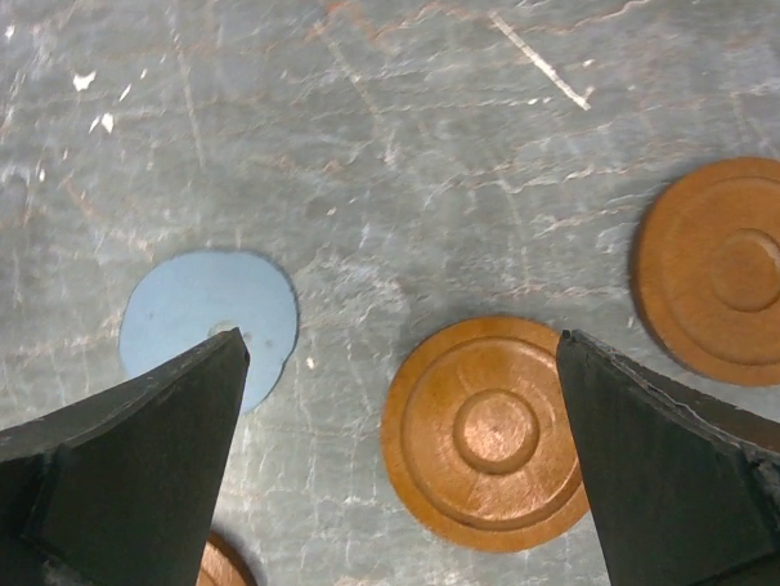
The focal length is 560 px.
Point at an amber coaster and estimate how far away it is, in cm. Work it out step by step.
Pixel: (478, 444)
Opposite edges: (458, 323), (498, 550)
Size in the image = sqrt((498 - 458)^2 + (550 - 323)^2) = 230 px
Actual size ≈ 10.7 cm
Distance = focal length * actual size / size in the image = 560 * 10.7 / 230 = 26.1 cm
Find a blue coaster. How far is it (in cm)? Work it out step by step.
Pixel: (209, 293)
Opposite edges: (130, 296), (293, 347)
Size in the image = sqrt((293 - 130)^2 + (347 - 296)^2) = 171 px
Actual size ≈ 8.5 cm
Distance = focal length * actual size / size in the image = 560 * 8.5 / 171 = 27.8 cm
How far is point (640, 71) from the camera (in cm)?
27.9
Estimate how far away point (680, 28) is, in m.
0.280
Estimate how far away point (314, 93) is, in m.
0.279
